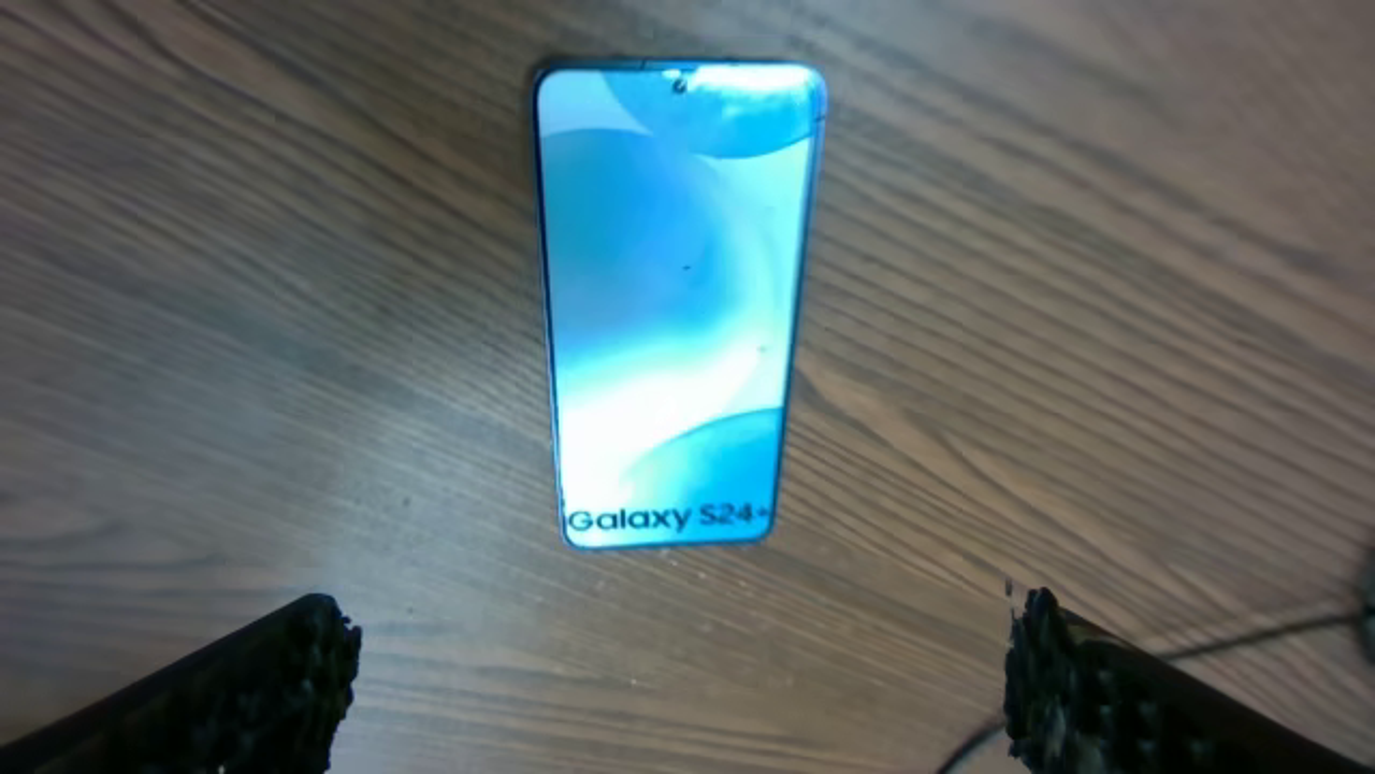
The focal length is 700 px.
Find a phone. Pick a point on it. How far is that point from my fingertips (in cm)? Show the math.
Where the fingertips would meet: pixel (682, 635), depth ≈ 9.5 cm
Phone: pixel (675, 140), depth ≈ 18.4 cm
Forward = object depth - fingertip depth = 18.4 - 9.5 = 8.9 cm
Right of the fingertips ≈ -0.3 cm
Down from the fingertips ≈ -9.9 cm
Total distance = √(forward² + right² + down²) = √(8.9² + (-0.3)² + (-9.9)²) = 13.3 cm
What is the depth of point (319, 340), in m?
0.21
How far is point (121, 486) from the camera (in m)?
0.22
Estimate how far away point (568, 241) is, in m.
0.19
